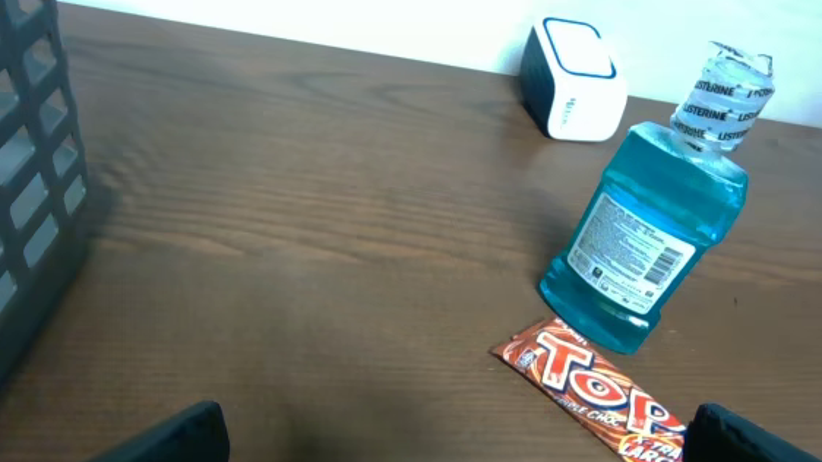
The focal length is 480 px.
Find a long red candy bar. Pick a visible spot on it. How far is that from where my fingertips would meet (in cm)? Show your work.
Where the fingertips would meet: at (449, 431), depth ≈ 9.5 cm
Long red candy bar: at (549, 354), depth ≈ 28.3 cm
Ahead = object depth - fingertip depth = 28.3 - 9.5 = 18.8 cm
Right of the fingertips ≈ 5.8 cm
Down from the fingertips ≈ 2.1 cm
Total distance = sqrt(ahead^2 + right^2 + down^2) = sqrt(18.8^2 + 5.8^2 + 2.1^2) = 19.8 cm
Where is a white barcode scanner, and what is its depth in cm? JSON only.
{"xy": [572, 81], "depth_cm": 46.6}
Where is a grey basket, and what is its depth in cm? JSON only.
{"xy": [32, 145], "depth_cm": 19.4}
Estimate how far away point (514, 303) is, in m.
0.32
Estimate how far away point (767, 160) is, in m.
0.60
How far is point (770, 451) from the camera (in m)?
0.07
